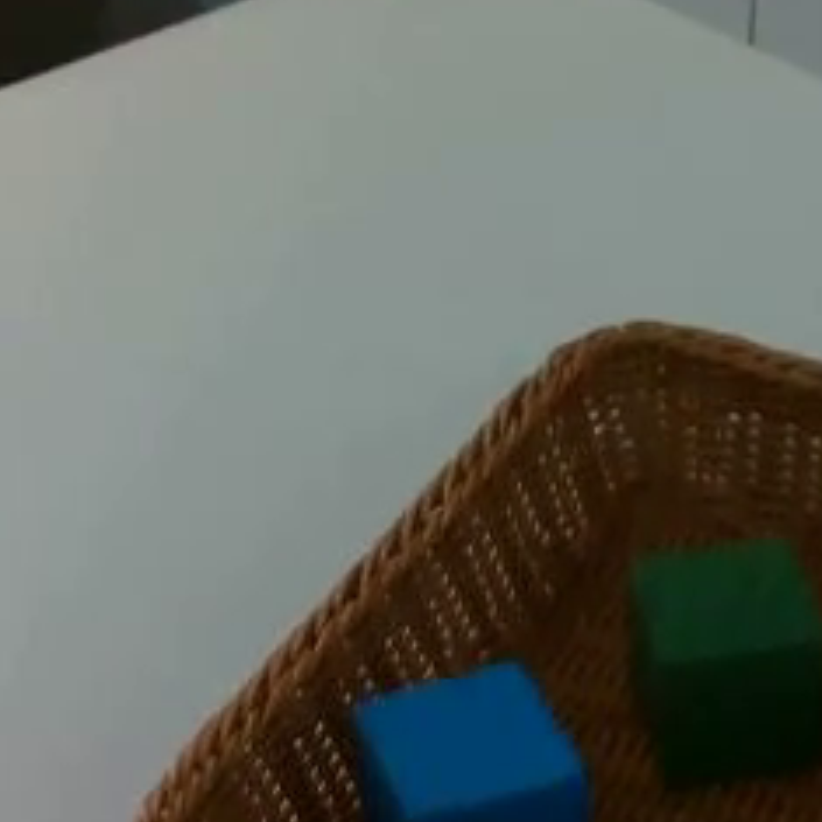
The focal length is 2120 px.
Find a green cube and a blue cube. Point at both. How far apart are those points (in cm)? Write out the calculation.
Green cube: pixel (729, 627), depth ≈ 61.0 cm
Blue cube: pixel (477, 806), depth ≈ 55.8 cm
Difference in the image plane ≈ 8.3 cm
Depth difference = 61.0 - 55.8 = 5.2 cm
Total distance = sqrt(difference in the image plane^2 + depth difference^2) = sqrt(8.3^2 + 5.2^2) = 9.8 cm
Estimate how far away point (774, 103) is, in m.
0.998
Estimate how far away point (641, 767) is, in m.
0.641
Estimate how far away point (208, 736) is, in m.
0.579
